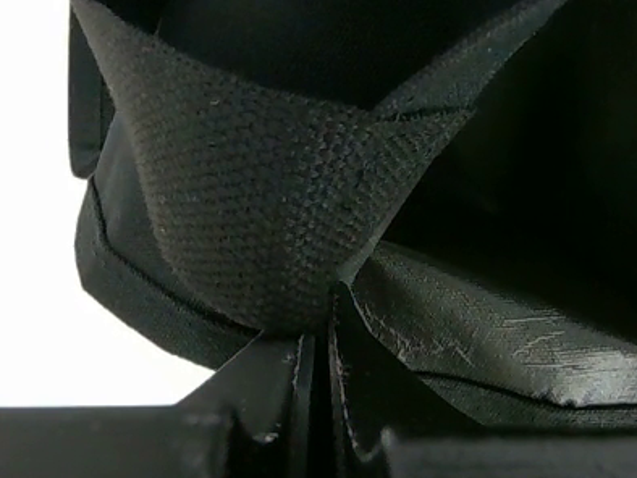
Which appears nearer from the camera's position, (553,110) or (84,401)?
(553,110)

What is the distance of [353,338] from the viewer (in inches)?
4.47

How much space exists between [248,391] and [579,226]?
209 mm

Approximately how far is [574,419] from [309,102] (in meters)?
0.138

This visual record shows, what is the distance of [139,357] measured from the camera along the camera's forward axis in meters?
0.334

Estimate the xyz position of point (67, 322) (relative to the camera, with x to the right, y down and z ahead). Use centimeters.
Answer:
(-12.5, 4.1, 31.4)

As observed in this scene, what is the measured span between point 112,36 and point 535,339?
0.139 meters

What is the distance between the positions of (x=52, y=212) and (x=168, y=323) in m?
0.177

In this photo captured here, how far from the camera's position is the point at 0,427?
0.117 ft

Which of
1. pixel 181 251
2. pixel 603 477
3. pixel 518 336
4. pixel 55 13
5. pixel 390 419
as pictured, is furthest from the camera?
pixel 55 13

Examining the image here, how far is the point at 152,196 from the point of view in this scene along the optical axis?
0.106 metres

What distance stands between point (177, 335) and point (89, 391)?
0.209 meters

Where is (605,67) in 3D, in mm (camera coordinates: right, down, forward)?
(118, -71, 257)

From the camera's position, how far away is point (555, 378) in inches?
7.06

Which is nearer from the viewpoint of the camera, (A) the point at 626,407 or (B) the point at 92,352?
(A) the point at 626,407

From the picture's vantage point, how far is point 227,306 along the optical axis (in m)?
0.110

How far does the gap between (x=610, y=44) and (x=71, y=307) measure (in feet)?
0.896

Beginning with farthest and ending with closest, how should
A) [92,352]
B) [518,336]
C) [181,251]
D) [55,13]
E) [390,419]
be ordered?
[92,352] > [55,13] > [518,336] > [181,251] > [390,419]

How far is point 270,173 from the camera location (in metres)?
0.095

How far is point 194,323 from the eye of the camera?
141 mm

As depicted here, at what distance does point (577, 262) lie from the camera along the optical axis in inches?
10.03

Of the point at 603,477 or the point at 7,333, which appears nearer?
the point at 603,477

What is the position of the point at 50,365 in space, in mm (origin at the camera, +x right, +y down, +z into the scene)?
(-135, 64, 317)
